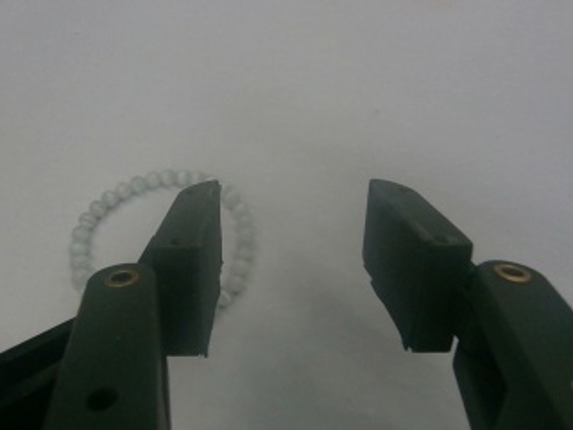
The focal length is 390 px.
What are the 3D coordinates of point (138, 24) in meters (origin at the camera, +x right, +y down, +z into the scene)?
(-0.078, -0.101, 0.202)

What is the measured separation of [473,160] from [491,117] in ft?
0.09

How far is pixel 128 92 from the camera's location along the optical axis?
17.4 cm

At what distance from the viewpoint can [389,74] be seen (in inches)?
7.22

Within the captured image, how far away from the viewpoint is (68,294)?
123mm

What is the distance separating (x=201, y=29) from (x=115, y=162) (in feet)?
0.30

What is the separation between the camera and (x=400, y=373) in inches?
4.54

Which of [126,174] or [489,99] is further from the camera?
[489,99]

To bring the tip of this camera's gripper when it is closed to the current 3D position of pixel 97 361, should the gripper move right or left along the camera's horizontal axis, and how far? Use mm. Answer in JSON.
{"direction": "left", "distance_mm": 29}

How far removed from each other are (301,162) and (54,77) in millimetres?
127

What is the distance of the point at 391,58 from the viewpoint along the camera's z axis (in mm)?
189

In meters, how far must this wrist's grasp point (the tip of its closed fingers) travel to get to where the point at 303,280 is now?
0.02

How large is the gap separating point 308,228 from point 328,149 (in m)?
0.04

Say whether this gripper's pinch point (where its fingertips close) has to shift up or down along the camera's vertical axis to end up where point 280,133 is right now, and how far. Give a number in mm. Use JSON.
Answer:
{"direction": "up", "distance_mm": 40}

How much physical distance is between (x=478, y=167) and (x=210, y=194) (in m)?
0.11

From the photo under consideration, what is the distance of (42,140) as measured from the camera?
15.8 cm

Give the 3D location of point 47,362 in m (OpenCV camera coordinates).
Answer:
(-0.040, 0.025, 0.063)

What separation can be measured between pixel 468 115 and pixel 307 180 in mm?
79

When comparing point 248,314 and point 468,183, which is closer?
point 248,314

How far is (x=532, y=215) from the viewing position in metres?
0.15

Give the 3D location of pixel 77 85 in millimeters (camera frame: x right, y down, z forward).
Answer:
(-98, -61, 176)

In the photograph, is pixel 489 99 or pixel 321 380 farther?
pixel 489 99

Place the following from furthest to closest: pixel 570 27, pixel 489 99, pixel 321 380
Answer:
pixel 570 27
pixel 489 99
pixel 321 380

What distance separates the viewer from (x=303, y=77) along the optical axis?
18.1cm

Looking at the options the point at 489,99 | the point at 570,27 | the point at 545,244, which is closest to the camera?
the point at 545,244

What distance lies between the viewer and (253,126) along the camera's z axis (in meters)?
0.17

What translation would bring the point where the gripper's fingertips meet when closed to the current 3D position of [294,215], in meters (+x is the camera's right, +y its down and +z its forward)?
(0.000, -0.006, 0.030)
